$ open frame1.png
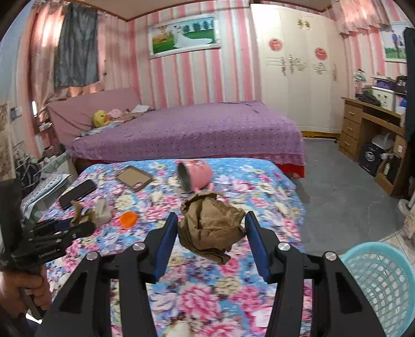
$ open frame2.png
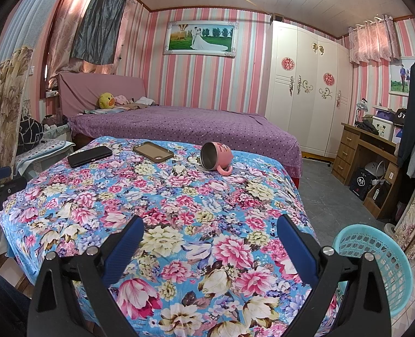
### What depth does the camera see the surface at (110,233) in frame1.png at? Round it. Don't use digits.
eleven inches

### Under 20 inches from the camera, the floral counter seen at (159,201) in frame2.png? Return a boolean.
true

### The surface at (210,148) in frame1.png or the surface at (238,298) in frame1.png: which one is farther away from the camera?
the surface at (210,148) in frame1.png

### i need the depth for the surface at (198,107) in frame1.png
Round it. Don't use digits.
eighty inches

